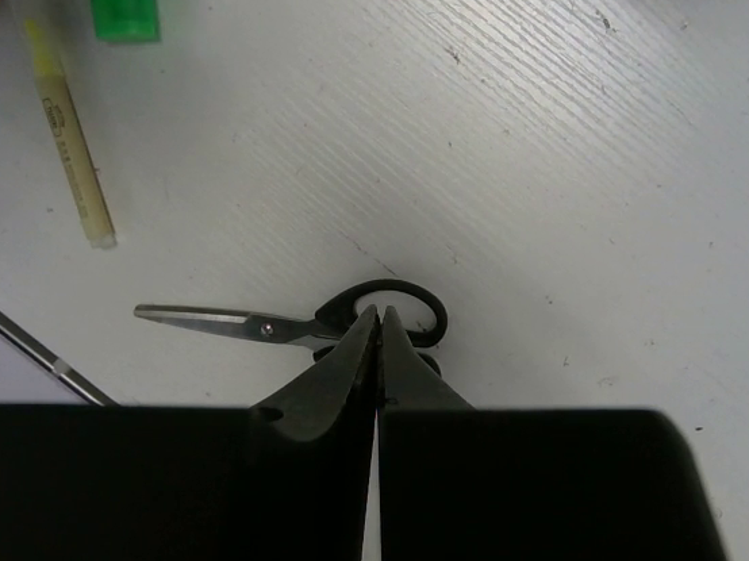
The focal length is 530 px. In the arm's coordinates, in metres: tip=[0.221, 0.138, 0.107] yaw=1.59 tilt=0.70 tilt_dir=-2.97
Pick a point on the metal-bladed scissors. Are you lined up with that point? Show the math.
Metal-bladed scissors: at (318, 334)
Where the gripper would land if lowered vertically: (415, 255)
Error right in the image ≈ -0.046 m
Error up in the image ≈ -0.040 m
Image right, in the arm's axes = (cos(yaw), sin(yaw)) = (cos(1.59), sin(1.59)) = (-0.019, 1.000)
Image up, in the arm's axes = (-sin(yaw), cos(yaw)) = (-1.000, -0.019)
Move = error right × image right + error up × image up = -0.046 × (-0.019, 1.000) + (-0.040) × (-1.000, -0.019) = (0.041, -0.045) m
New position = tip + move = (0.221, 0.138) + (0.041, -0.045) = (0.262, 0.093) m
Distance to move = √(0.041² + (-0.045)²) = 0.061 m
Lined up (within 0.02 m)? 0.061 ≥ 0.02, so no
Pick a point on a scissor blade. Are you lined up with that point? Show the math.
Scissor blade: at (246, 326)
Where the gripper would land if lowered vertically: (415, 255)
Error right in the image ≈ -0.083 m
Error up in the image ≈ -0.038 m
Image right, in the arm's axes = (cos(yaw), sin(yaw)) = (cos(1.59), sin(1.59)) = (-0.019, 1.000)
Image up, in the arm's axes = (-sin(yaw), cos(yaw)) = (-1.000, -0.019)
Move = error right × image right + error up × image up = -0.083 × (-0.019, 1.000) + (-0.038) × (-1.000, -0.019) = (0.040, -0.082) m
New position = tip + move = (0.221, 0.138) + (0.040, -0.082) = (0.261, 0.056) m
Distance to move = √(0.040² + (-0.082)²) = 0.091 m
Lined up (within 0.02 m)? 0.091 ≥ 0.02, so no
